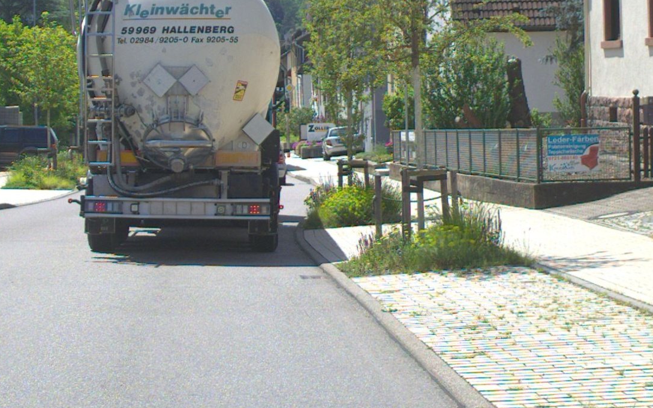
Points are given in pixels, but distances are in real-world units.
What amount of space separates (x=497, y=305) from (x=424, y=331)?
1.80 m

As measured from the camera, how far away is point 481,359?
44.1 ft

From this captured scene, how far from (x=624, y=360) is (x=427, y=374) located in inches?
48.6

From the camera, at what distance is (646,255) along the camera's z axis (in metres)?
21.9

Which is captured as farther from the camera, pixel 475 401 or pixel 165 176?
pixel 165 176

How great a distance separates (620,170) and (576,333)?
20610mm

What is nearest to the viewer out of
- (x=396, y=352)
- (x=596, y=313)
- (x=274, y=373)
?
(x=274, y=373)

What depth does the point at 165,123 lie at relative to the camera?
24.5 metres

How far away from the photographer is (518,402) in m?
11.3

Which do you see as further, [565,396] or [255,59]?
[255,59]

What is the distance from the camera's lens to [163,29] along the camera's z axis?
24.4 meters

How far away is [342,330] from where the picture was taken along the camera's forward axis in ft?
51.6

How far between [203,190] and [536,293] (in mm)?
7542

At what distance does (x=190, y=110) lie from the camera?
24.4 metres

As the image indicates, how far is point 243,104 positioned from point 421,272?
430cm

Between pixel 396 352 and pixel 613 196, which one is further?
pixel 613 196

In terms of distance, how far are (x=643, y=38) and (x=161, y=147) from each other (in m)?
16.1

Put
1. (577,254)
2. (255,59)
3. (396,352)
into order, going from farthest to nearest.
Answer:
(255,59)
(577,254)
(396,352)

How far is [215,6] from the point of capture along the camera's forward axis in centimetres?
2447

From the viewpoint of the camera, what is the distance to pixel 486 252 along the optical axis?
21.6 meters

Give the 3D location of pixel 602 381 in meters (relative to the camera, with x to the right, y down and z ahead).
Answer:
(1.61, 1.03, 12.11)

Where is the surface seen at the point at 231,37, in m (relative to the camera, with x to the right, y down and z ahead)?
(-1.14, -1.97, 24.46)

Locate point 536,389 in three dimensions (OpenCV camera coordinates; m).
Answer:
(1.21, 1.05, 11.89)
